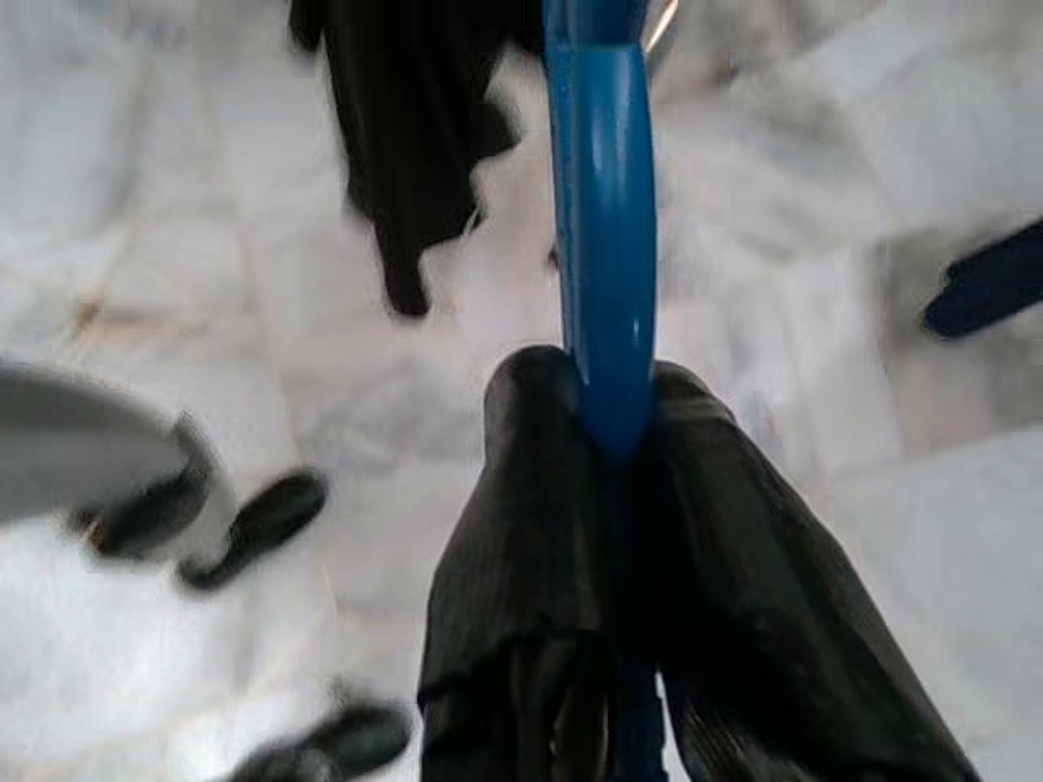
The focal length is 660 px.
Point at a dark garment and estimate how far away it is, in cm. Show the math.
Pixel: (994, 284)
Endpoints: (974, 254), (1005, 317)
Span in pixels = √((1005 − 974)² + (317 − 254)²) = 70 px
True span ≈ 8.8 cm
Distance = focal length × true span / span in pixels = 660 × 8.8 / 70 = 83.0 cm
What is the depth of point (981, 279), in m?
0.828
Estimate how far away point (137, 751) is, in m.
0.747
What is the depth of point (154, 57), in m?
1.044
